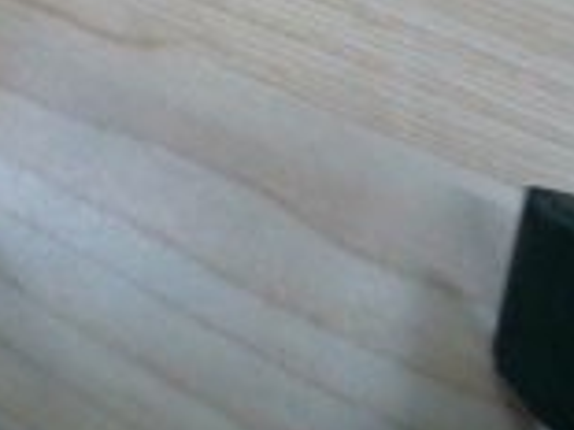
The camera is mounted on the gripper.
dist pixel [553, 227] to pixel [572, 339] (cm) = 1.1
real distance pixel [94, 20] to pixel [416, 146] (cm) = 5.2
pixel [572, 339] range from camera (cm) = 8.6
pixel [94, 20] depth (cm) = 12.2
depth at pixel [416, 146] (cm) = 12.2
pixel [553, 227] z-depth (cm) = 8.8
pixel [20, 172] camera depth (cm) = 10.9
